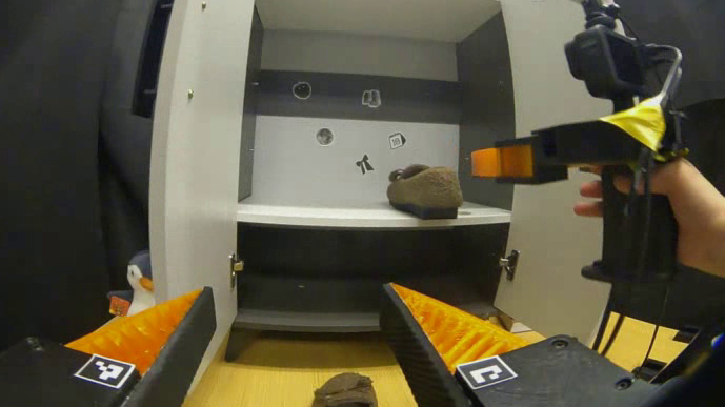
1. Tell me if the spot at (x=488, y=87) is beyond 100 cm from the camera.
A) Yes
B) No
B)
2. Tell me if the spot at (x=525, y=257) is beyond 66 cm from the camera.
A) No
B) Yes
A)
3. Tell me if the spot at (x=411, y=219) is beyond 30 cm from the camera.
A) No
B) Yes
B)
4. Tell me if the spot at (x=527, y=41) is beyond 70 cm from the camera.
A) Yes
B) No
B)
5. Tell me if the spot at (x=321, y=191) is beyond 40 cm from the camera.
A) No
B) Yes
B)
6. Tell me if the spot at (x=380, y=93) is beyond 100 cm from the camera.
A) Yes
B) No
B)
